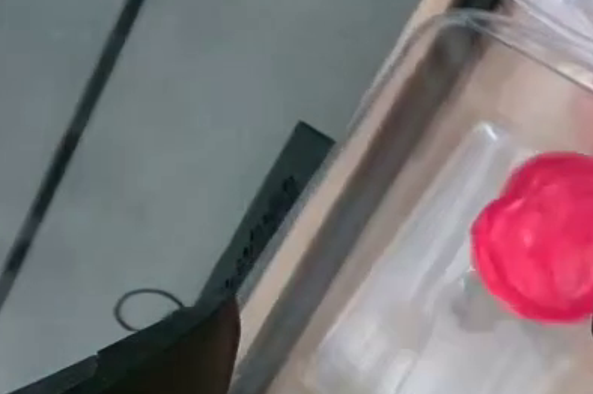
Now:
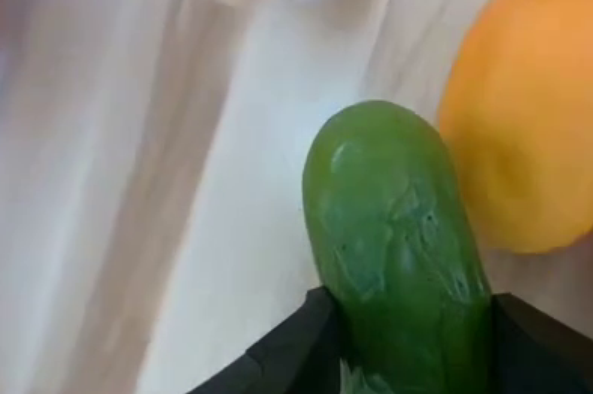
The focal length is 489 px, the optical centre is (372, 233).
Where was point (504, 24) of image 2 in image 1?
out of view
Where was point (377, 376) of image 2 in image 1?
out of view
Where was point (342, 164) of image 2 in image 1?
out of view
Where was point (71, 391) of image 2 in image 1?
out of view
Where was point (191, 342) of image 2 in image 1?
out of view
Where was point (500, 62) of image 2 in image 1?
out of view
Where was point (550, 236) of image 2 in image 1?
out of view
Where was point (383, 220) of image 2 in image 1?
out of view
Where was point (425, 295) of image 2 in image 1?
out of view
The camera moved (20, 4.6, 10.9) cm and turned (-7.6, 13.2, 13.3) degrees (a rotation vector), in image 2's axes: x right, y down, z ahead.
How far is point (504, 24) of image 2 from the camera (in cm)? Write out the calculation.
Match in image 1: out of view, so can't triangulate
Estimated depth ~ 11.7 cm
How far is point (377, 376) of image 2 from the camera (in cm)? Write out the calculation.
Match in image 1: out of view, so can't triangulate
Estimated depth ~ 10.2 cm
